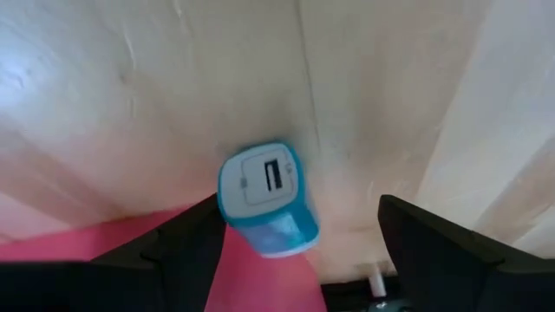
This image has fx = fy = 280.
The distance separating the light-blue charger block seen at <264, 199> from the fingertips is 3 cm.
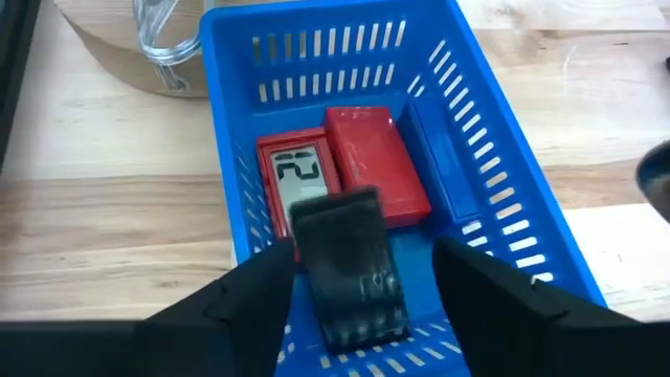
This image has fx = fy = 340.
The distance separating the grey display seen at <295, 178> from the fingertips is 6 cm.
